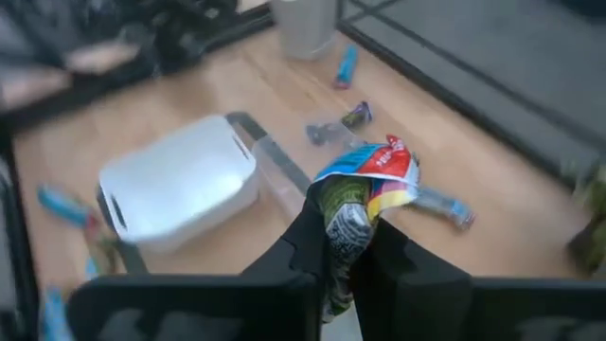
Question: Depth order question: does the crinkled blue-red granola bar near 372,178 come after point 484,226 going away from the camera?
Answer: Nope.

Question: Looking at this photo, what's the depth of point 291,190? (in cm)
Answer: 50.5

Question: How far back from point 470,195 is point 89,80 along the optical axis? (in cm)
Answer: 13.9

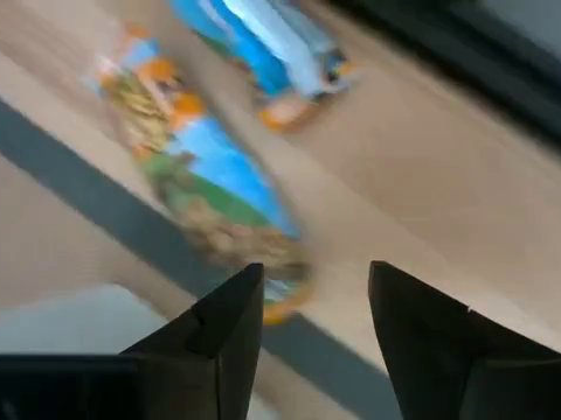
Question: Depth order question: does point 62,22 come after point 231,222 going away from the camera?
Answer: Yep.

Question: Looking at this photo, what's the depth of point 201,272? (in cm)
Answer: 17.5

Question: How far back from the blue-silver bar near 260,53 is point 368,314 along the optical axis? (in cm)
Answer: 2.6

